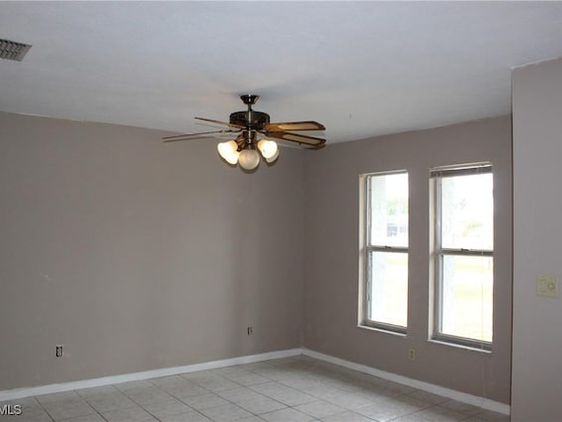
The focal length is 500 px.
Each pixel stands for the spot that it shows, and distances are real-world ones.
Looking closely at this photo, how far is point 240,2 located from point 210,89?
143 centimetres

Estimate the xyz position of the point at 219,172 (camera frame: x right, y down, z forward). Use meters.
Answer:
(-0.68, -0.43, 5.55)

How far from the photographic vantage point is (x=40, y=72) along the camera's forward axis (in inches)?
128

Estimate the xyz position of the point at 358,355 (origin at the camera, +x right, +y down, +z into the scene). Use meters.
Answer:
(0.83, 1.56, 5.45)

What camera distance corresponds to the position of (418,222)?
194 inches

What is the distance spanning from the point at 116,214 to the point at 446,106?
316 cm

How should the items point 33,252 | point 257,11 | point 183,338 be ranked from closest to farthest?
point 257,11 → point 33,252 → point 183,338

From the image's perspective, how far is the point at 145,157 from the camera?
5041 millimetres

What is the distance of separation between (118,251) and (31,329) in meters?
1.02

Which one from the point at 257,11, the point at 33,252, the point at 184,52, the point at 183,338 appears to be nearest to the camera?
the point at 257,11

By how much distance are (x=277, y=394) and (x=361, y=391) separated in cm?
79

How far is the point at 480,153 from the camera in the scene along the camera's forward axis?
4451 mm

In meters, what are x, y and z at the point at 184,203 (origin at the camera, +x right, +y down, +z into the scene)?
(-1.02, -0.08, 5.28)

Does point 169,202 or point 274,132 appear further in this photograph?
point 169,202

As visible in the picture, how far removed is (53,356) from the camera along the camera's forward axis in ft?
14.7

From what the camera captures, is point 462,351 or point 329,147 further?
point 329,147

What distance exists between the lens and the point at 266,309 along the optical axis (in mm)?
5869

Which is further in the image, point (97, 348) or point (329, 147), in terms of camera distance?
point (329, 147)

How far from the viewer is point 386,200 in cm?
538

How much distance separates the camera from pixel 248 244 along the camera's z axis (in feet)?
18.9

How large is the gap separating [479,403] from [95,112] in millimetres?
4162

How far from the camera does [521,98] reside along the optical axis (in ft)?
9.95

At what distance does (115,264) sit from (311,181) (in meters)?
2.54
